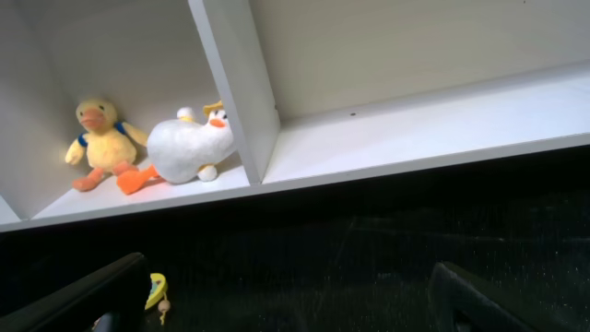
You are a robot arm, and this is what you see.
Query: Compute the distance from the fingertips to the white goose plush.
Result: 27.4 centimetres
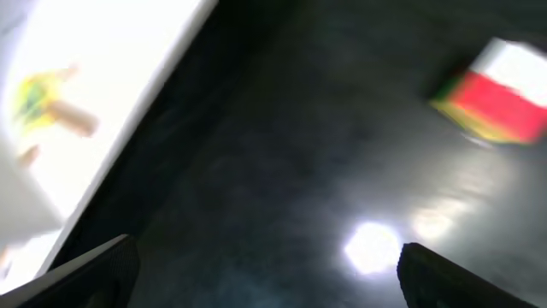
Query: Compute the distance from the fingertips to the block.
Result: 19.1 centimetres
